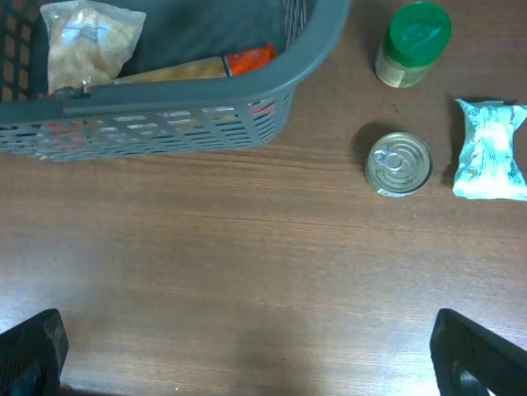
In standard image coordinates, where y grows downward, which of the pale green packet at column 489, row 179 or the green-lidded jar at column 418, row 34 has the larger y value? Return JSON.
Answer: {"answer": "the pale green packet"}
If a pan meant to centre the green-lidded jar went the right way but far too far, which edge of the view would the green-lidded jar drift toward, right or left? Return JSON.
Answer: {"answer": "left"}
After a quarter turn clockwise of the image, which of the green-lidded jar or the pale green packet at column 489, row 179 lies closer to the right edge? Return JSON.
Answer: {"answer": "the green-lidded jar"}
